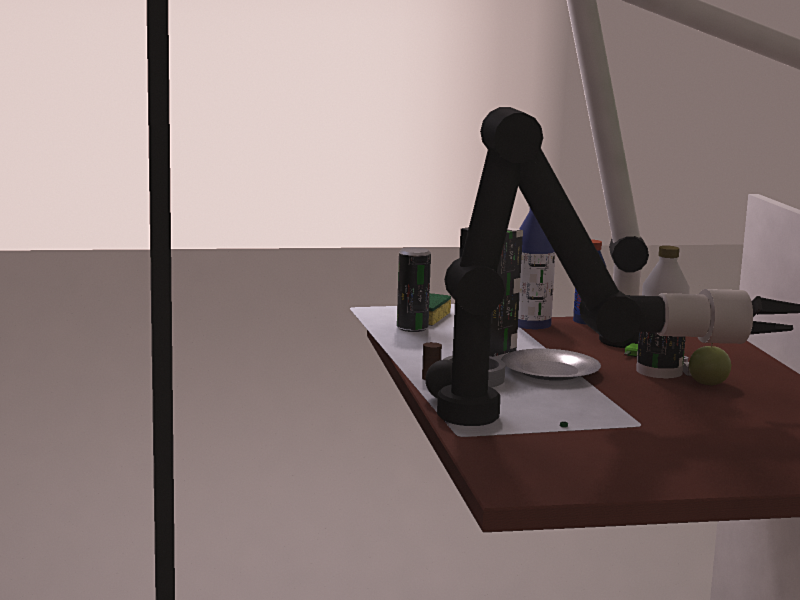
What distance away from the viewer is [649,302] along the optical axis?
1810mm

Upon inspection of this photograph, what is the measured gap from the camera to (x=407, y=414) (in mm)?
4179

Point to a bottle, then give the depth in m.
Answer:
(535, 276), 2.233 m

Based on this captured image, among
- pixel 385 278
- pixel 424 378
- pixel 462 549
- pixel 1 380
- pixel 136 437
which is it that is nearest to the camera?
pixel 424 378

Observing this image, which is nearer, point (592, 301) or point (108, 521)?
point (592, 301)

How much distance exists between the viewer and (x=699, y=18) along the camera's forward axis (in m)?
2.052

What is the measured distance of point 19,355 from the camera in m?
4.667

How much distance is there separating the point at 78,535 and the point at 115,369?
136.5cm

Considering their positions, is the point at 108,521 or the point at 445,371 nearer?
the point at 445,371

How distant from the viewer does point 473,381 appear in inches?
69.64

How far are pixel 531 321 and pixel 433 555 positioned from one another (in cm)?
110.2

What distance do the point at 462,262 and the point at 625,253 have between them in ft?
1.546

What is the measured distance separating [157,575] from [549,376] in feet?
2.368

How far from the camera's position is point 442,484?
3.622 m

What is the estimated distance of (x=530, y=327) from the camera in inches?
88.78

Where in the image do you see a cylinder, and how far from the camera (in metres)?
(430, 356), 1.946 metres

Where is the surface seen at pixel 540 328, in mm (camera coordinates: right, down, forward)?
(237, 48, 2258)

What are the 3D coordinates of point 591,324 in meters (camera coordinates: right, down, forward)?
(0.259, 0.033, 1.808)

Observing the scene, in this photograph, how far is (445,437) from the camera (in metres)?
1.725
